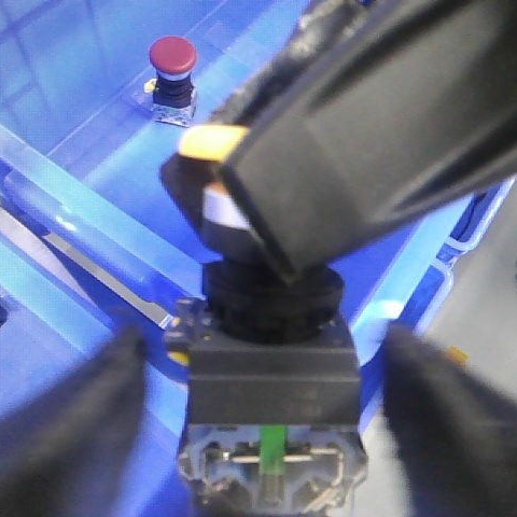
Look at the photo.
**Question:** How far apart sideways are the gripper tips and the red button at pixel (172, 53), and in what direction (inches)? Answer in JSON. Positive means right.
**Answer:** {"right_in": -2.4}

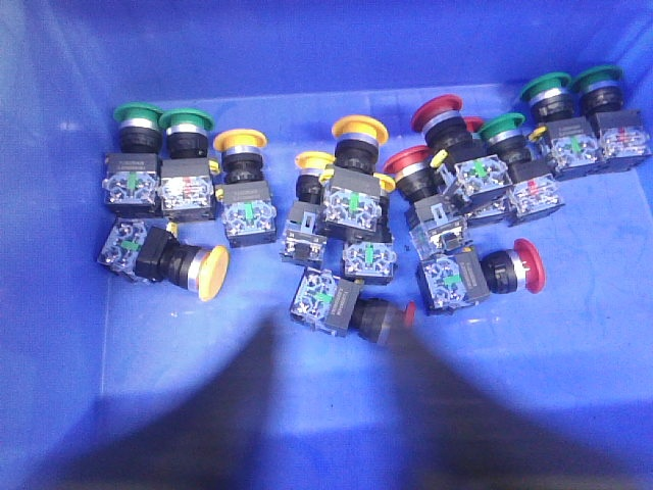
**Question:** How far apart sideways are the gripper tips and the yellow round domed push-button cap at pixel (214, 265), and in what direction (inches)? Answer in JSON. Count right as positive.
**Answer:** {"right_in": -2.7}

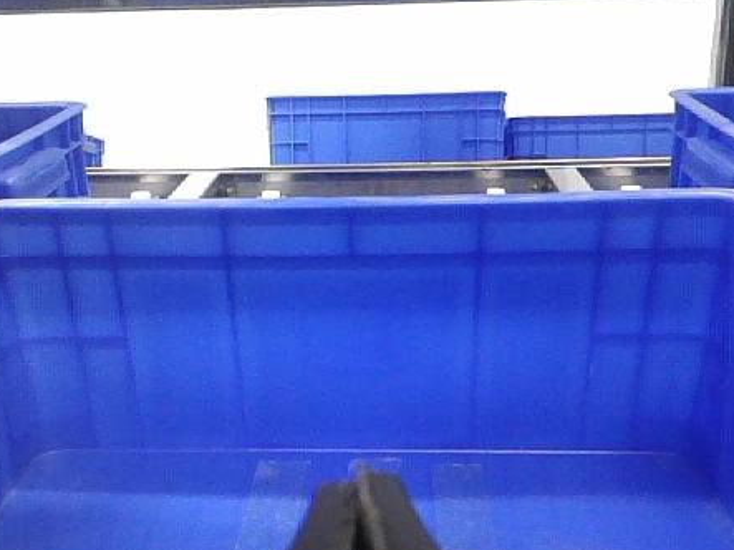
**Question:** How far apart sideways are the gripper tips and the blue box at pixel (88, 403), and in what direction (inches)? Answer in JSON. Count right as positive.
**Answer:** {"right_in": -6.0}

